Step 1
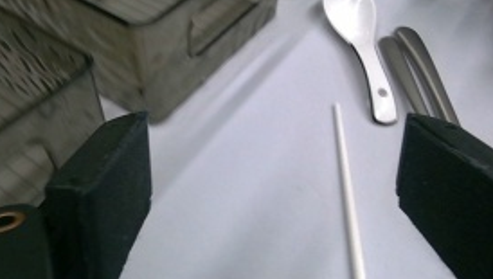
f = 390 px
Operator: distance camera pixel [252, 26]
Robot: 286 millimetres.
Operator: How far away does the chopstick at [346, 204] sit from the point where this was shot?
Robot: 220 millimetres.
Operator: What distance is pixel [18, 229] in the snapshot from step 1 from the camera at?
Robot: 63 millimetres.
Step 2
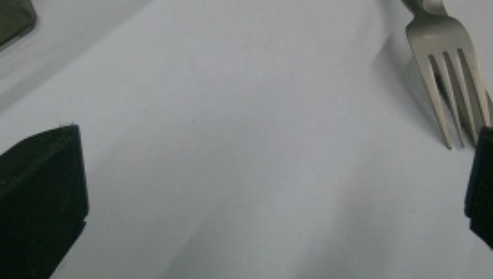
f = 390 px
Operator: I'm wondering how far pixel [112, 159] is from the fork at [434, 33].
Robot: 144 millimetres.
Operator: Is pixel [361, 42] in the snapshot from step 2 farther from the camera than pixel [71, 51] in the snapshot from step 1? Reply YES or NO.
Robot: YES.
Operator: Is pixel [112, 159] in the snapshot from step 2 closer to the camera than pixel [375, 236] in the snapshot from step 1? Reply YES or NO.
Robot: YES.
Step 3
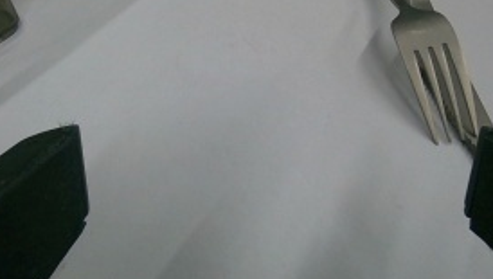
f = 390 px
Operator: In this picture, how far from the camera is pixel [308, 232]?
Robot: 138 millimetres.
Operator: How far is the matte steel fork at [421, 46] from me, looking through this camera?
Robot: 163 millimetres.
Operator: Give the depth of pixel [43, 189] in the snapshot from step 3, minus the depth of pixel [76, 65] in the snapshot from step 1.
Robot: -103 millimetres.
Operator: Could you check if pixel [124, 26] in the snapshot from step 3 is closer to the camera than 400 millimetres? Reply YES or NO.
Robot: YES.
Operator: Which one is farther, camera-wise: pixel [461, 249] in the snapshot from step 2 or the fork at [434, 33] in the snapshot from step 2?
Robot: The fork at [434, 33] in the snapshot from step 2.
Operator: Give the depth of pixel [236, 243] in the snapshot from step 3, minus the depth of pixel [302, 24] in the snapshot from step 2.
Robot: -68 millimetres.
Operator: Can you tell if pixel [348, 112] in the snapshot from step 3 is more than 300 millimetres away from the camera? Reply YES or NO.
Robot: NO.
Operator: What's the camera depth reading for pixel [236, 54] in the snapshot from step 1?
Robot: 284 millimetres.
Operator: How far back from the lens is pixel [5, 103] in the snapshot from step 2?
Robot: 161 millimetres.
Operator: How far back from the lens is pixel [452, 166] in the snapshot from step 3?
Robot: 158 millimetres.
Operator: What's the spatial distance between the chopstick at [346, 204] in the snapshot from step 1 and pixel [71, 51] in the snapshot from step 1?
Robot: 160 millimetres.
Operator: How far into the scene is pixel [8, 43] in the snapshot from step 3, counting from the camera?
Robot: 179 millimetres.
